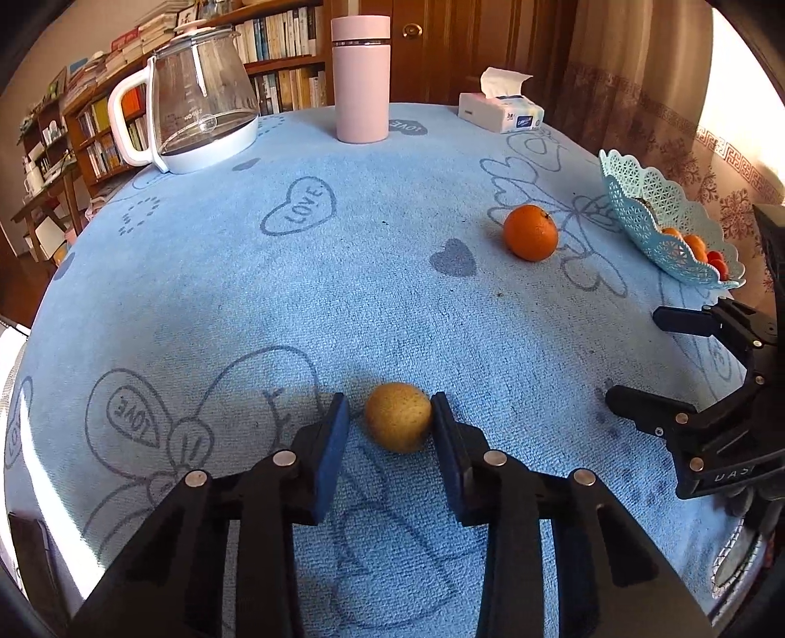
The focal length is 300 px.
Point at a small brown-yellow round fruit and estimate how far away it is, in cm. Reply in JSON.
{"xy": [396, 408], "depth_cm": 10.7}
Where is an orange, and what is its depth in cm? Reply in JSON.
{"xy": [530, 229], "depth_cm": 17.3}
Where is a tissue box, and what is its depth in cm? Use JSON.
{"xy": [494, 114], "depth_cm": 35.1}
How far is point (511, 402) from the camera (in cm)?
13.1
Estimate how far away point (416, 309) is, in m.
0.161
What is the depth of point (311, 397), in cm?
12.9
